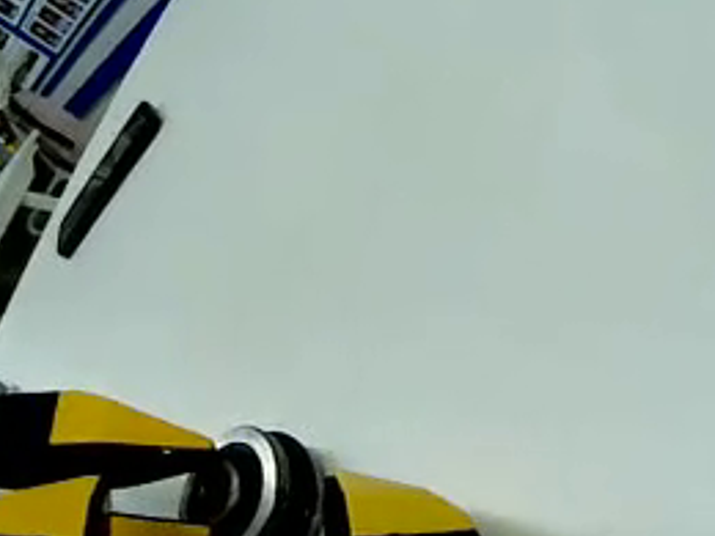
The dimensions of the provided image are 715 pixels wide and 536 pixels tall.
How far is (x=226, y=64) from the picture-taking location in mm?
413

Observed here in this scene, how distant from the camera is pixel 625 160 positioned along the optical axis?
132 millimetres

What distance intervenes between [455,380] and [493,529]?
0.039 m

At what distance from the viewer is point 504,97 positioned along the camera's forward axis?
0.174 m

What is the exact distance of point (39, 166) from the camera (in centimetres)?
193.0

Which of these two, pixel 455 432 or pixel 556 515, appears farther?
pixel 455 432

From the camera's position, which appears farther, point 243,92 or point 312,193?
point 243,92

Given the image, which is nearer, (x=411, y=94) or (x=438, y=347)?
(x=438, y=347)

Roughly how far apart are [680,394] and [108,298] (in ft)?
1.083

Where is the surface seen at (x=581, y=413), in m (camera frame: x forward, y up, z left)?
(0.112, -0.030, -0.047)

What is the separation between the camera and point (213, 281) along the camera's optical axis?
0.836 feet

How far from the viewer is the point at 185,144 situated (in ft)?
1.257

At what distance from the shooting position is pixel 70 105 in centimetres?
358.1

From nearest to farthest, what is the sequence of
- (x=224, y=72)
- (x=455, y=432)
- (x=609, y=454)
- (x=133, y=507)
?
(x=609, y=454) → (x=455, y=432) → (x=133, y=507) → (x=224, y=72)

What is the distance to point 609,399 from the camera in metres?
0.109

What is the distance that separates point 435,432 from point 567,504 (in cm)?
4.0

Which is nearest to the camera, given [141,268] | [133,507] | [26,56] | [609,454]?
[609,454]

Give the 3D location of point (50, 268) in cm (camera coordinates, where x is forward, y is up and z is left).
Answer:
(52.2, -0.4, 30.3)

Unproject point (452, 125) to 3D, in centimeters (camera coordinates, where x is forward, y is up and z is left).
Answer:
(18.7, 4.6, -3.2)

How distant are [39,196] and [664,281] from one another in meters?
2.111

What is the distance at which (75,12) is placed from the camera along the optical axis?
2778mm

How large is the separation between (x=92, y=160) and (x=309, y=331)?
547 mm

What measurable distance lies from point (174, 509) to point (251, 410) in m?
0.048
